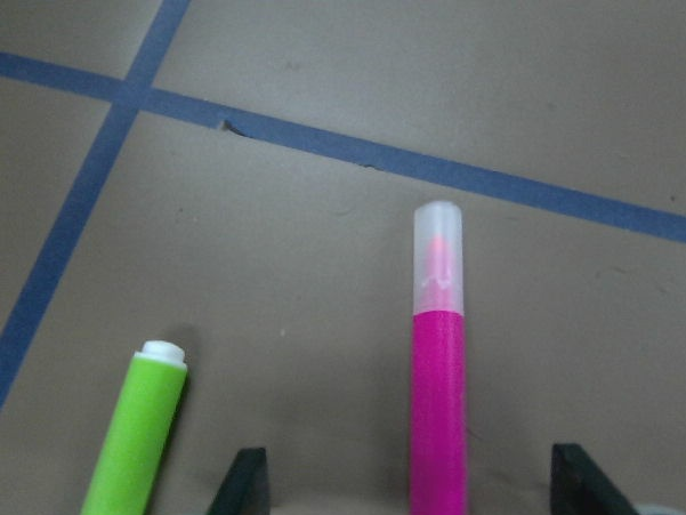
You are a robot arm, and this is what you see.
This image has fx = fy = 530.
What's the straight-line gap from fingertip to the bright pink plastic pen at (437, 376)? 31mm
